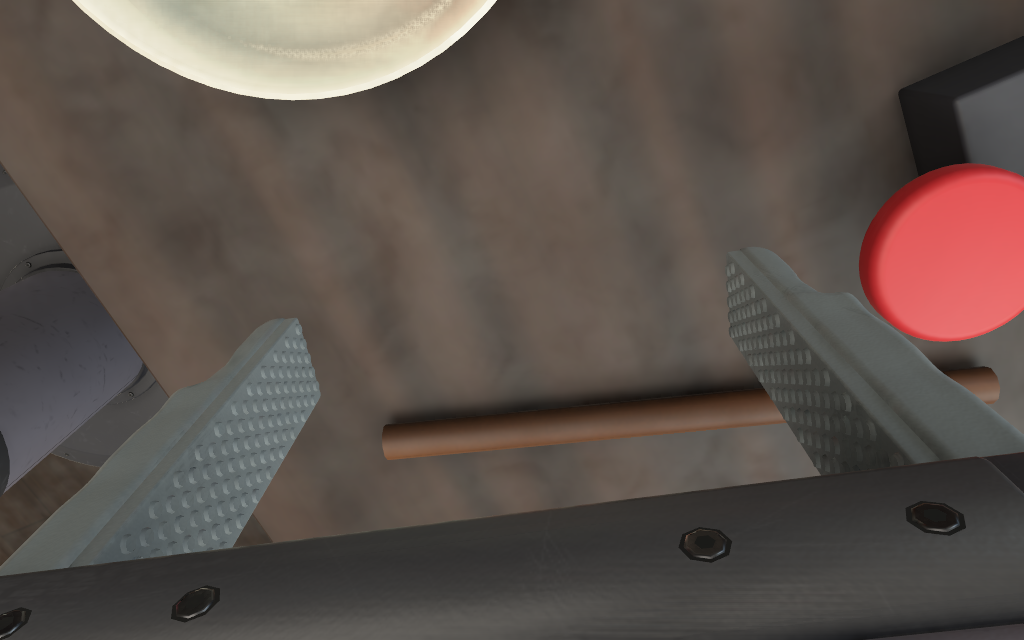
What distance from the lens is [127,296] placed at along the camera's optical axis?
30.5 cm

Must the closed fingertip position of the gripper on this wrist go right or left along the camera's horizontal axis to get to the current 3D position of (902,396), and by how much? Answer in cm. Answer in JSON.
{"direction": "right", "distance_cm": 5.6}

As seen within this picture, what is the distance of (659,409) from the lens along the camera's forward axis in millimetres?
302

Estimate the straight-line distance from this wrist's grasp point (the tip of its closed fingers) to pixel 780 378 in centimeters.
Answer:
7.0

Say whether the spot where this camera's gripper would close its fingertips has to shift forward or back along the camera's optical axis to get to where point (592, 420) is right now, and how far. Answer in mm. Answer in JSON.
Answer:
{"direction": "forward", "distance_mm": 119}

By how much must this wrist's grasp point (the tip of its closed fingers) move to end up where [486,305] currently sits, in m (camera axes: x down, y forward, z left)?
(-0.008, 0.115, 0.011)

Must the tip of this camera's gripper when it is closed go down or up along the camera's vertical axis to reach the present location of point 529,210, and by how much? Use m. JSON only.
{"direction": "up", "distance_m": 0.046}

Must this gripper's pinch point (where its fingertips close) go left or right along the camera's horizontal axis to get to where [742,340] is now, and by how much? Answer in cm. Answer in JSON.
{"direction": "right", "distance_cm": 5.5}

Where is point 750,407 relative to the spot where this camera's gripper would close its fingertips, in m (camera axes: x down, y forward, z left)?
(0.035, 0.113, -0.100)

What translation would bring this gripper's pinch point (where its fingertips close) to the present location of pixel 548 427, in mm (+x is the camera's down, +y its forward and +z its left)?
(45, 120, -15)

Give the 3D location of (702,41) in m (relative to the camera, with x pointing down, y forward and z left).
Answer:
(-0.102, 0.259, -0.070)

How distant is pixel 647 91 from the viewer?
0.266m

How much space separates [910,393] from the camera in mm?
102

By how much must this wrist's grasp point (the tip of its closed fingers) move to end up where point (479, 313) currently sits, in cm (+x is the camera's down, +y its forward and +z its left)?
(-0.5, 11.7, 1.4)

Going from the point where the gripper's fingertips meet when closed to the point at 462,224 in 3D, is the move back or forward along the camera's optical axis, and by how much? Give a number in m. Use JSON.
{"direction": "forward", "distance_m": 0.102}

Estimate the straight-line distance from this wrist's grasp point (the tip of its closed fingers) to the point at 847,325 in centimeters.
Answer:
8.4

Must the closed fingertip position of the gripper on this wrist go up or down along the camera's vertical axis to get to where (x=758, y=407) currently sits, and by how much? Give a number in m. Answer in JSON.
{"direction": "down", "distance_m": 0.035}

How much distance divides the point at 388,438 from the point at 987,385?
25.3 cm
